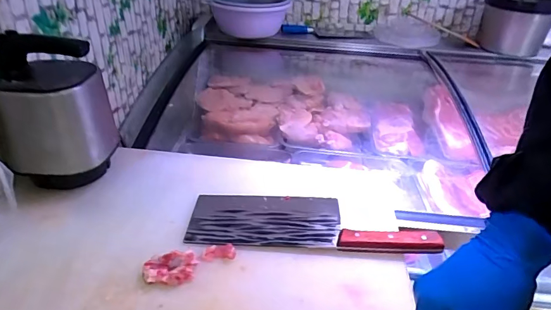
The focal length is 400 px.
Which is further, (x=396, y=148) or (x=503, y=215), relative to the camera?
(x=396, y=148)

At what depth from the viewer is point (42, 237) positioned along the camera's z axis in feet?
1.712

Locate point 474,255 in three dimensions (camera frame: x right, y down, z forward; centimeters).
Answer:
(15.2, 7.7, 30.5)

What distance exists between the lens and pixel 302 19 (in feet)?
4.978

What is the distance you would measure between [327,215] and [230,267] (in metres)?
0.159

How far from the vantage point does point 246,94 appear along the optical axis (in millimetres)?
1352

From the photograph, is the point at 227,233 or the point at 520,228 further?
the point at 227,233

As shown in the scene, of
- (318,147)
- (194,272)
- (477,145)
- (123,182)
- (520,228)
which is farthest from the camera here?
(318,147)

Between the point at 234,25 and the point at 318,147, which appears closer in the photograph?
the point at 318,147

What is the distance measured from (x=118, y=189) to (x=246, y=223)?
217 mm

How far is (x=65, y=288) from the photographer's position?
0.461 meters

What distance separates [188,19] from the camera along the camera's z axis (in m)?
1.466

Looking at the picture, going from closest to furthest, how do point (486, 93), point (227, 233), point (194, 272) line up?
1. point (194, 272)
2. point (227, 233)
3. point (486, 93)

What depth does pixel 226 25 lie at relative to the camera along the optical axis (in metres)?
1.336

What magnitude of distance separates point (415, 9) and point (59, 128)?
4.352 ft

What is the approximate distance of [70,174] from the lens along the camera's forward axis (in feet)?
1.877

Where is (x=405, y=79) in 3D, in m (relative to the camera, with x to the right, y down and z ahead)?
(0.467, -0.273, 1.441)

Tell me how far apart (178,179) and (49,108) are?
21.9cm

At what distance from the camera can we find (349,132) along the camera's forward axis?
4.179 feet

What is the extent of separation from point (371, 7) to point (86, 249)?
4.267 ft

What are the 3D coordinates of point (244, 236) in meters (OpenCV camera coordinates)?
(-0.041, 0.107, 0.528)

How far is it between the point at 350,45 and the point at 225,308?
1.078 meters

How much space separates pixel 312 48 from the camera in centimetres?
133.1
